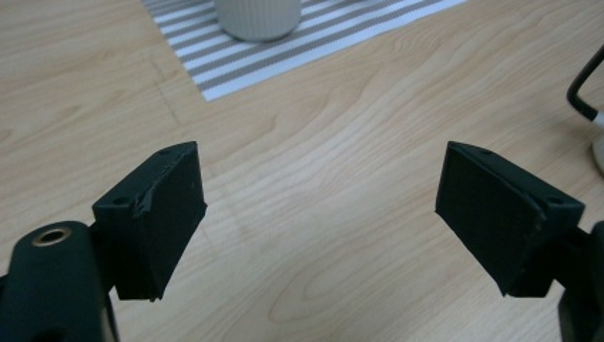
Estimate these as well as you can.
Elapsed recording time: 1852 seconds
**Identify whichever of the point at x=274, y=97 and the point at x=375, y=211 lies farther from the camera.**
My answer is the point at x=274, y=97.

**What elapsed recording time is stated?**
The stated elapsed recording time is 1852 seconds.

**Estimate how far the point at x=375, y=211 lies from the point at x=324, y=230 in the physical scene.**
Around 3.6 centimeters, point to point.

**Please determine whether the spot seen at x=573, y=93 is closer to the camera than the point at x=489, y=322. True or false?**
False.

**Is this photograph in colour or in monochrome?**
Colour

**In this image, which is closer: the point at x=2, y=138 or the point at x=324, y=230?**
Looks like the point at x=324, y=230.

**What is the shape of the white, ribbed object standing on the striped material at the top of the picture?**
Round and cylindrical

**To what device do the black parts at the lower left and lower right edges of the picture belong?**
Gripper

